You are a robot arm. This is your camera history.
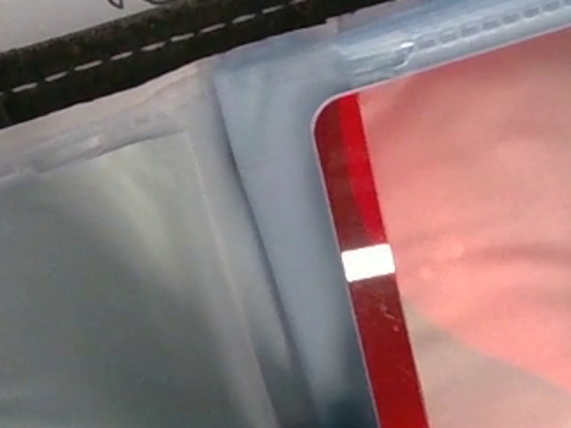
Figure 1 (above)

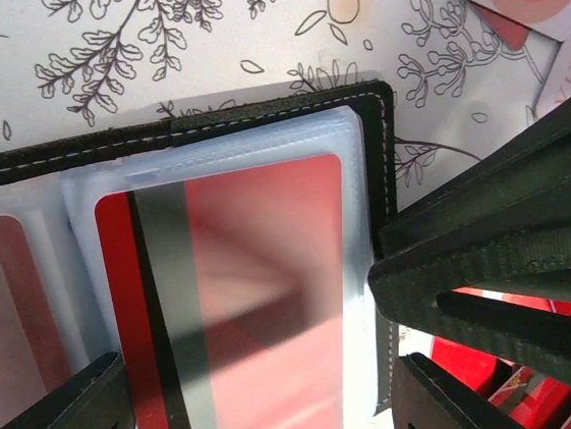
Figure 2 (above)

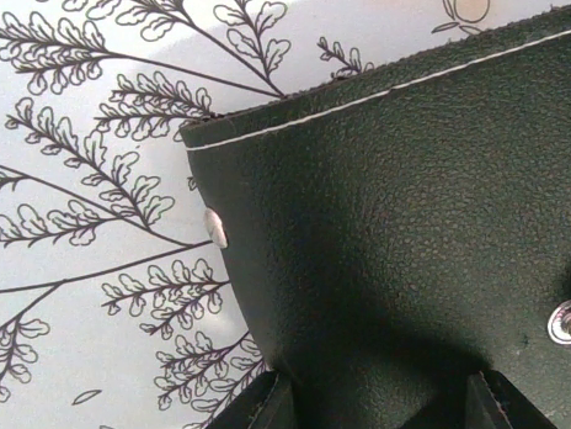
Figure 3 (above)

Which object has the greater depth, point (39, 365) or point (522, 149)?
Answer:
point (39, 365)
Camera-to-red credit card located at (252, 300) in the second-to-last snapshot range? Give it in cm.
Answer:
about 10.4 cm
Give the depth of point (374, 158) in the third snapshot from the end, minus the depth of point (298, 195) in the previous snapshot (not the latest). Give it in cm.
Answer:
-3.0 cm
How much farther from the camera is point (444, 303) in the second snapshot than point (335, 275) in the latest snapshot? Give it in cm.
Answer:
2.3 cm
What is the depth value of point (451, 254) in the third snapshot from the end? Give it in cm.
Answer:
about 7.8 cm
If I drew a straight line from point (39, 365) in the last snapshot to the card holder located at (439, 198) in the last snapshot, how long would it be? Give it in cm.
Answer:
about 7.2 cm
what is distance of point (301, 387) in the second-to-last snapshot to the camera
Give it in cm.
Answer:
about 12.1 cm
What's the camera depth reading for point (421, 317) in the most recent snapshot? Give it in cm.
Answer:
about 8.3 cm
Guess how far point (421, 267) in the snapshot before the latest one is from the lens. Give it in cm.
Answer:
about 9.6 cm
